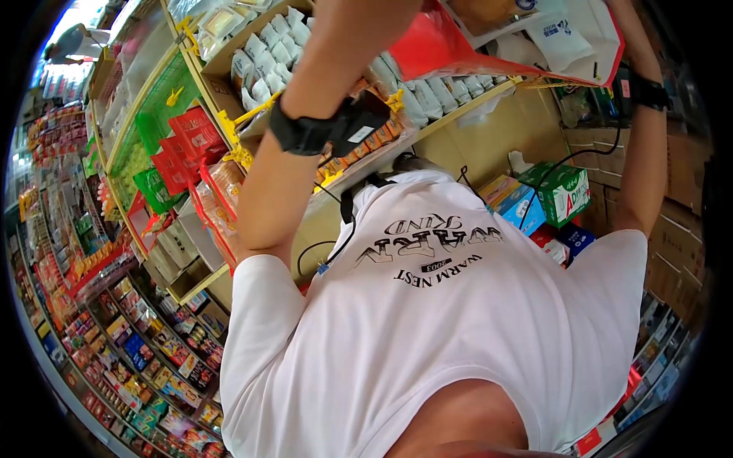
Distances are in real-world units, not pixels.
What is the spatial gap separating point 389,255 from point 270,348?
163mm

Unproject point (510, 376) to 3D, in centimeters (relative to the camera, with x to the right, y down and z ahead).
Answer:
(10.9, 11.9, 11.6)

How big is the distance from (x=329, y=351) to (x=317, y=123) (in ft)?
0.590

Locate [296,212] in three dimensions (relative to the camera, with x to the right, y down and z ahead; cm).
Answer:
(-7.0, -0.2, 24.3)

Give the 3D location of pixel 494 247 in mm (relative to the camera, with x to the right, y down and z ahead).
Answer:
(147, 36, 231)

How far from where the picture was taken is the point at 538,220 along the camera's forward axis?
99.9 cm

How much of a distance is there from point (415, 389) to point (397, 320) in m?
0.063

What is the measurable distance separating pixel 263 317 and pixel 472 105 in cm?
67.0

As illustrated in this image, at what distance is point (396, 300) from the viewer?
199mm

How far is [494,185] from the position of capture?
4.168 feet

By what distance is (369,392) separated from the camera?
13.8cm

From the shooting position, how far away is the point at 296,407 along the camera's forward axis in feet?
0.442

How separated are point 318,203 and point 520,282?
19.25 inches

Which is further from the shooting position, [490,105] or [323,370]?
[490,105]

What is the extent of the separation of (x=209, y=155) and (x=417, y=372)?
0.804 meters

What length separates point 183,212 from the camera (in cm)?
70.2

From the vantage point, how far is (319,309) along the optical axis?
0.214 meters

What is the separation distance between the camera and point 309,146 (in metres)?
0.176

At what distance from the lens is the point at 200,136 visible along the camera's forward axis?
1.977ft
